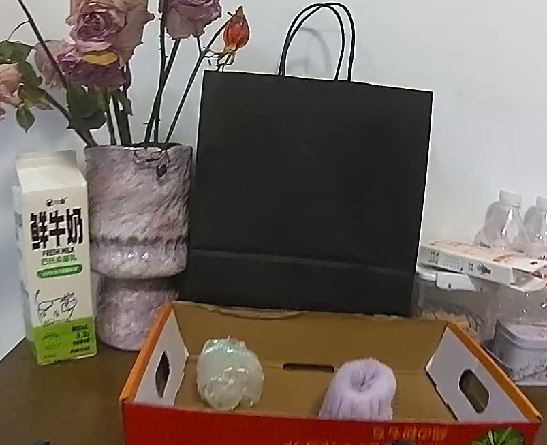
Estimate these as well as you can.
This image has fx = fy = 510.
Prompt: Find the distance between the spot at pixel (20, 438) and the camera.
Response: 0.371 meters.

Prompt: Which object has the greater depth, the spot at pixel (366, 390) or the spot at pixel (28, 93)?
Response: The spot at pixel (28, 93).

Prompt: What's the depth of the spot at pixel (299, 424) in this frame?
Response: 0.328 meters.

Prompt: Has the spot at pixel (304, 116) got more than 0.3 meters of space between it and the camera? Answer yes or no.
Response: Yes.

